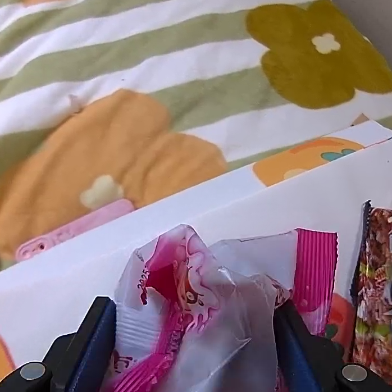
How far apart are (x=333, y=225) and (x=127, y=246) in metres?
0.111

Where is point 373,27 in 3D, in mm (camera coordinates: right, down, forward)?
(402, -394, 652)

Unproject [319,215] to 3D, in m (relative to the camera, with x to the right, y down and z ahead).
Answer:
(0.069, 0.010, 0.183)

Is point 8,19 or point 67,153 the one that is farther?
point 8,19

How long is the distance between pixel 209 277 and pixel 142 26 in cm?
50.6

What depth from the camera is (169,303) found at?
10.2 centimetres

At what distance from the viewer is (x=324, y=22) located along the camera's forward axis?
541 millimetres

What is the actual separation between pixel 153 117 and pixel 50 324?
316 millimetres

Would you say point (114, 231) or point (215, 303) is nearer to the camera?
point (215, 303)

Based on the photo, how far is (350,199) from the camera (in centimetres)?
19.0

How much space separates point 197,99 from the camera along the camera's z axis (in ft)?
1.433

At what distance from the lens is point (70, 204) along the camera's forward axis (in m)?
0.352

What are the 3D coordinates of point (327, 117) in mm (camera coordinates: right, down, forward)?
(179, -110, 444)

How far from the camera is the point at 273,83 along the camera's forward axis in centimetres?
46.2

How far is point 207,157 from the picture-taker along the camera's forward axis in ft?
1.312

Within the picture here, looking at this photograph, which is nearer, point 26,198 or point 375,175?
point 375,175

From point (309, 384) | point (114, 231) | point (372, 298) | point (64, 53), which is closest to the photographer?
point (309, 384)

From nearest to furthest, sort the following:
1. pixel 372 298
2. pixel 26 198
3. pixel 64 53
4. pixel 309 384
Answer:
pixel 309 384 < pixel 372 298 < pixel 26 198 < pixel 64 53

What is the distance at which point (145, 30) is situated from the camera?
497mm

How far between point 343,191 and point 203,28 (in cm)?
42.0

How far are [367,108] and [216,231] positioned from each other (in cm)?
39.8

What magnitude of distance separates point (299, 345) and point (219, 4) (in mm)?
596

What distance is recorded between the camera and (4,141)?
375mm
